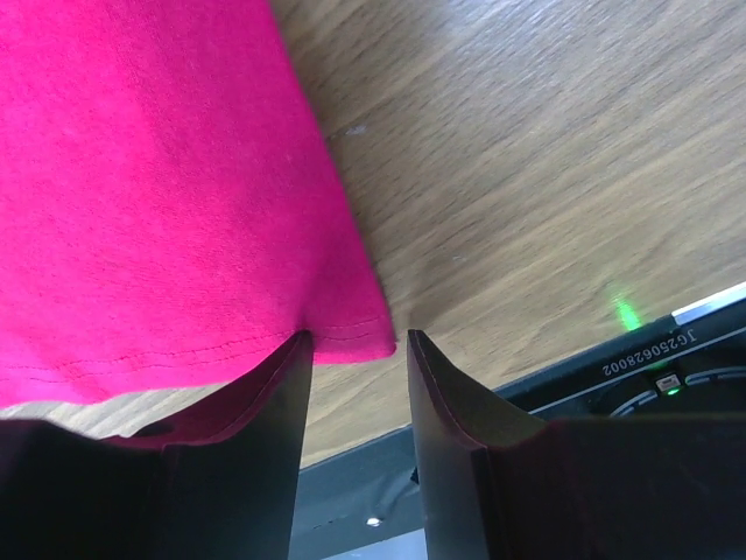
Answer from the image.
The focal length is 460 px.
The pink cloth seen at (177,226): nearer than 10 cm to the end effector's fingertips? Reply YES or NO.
YES
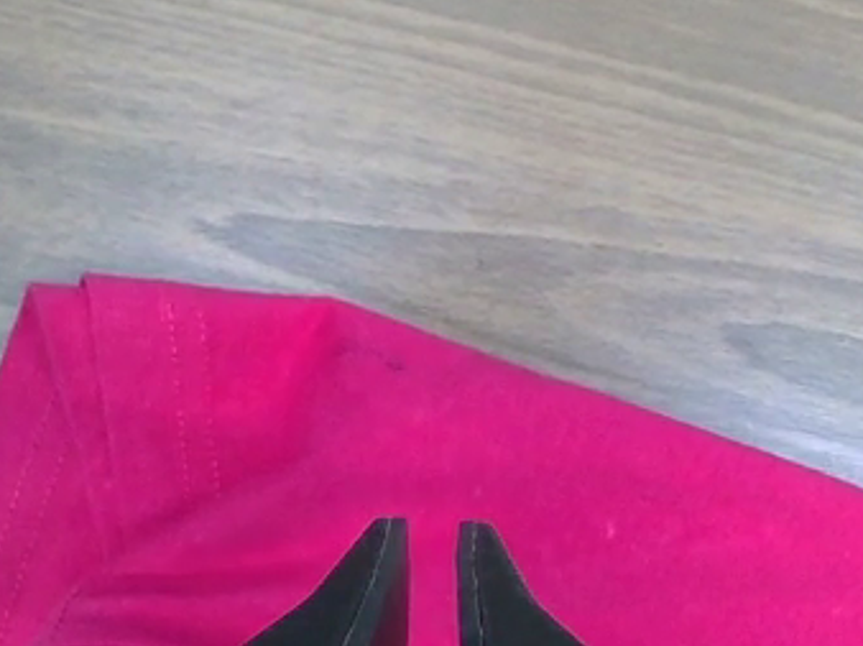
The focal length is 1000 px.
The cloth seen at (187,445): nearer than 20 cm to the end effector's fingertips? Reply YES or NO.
YES
